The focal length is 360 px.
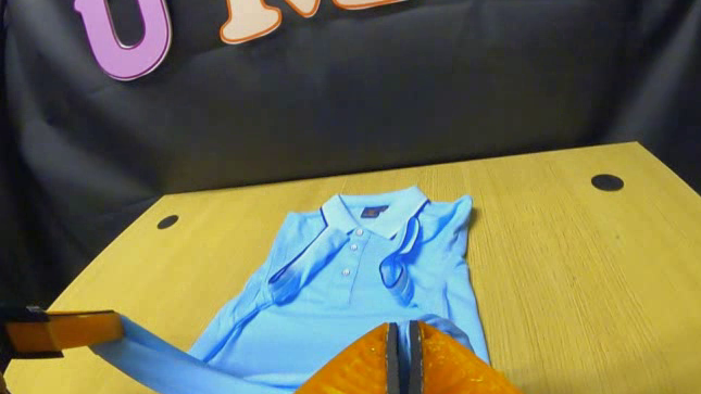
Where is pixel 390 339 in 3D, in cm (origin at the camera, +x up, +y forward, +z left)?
(-6.3, 12.5, -1.4)

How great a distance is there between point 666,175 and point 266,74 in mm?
739

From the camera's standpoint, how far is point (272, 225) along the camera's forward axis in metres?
0.59

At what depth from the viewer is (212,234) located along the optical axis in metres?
0.60

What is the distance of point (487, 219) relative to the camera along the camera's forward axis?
0.46 m

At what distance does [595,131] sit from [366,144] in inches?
18.08

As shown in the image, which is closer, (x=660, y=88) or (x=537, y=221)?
(x=537, y=221)

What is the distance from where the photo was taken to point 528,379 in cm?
24.2

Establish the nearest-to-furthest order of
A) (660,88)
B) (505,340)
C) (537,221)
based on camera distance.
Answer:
(505,340), (537,221), (660,88)

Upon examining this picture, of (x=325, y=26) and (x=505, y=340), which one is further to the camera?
(x=325, y=26)

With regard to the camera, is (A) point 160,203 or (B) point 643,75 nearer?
(B) point 643,75

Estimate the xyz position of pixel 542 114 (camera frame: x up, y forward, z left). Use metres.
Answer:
(0.171, 0.550, -0.350)

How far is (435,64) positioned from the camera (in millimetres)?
533

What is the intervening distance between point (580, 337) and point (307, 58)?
0.60m

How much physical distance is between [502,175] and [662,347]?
0.42 metres

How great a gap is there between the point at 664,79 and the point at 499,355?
0.70m

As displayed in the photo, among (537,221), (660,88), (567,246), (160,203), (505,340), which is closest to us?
(505,340)

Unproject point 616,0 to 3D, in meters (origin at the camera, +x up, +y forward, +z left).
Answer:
(0.410, 0.393, -0.473)

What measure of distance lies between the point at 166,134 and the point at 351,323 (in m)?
0.56

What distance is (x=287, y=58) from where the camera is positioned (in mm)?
557

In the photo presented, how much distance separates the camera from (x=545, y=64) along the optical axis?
497 mm

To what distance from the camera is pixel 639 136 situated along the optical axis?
53.8cm

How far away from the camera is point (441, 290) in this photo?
0.36 meters
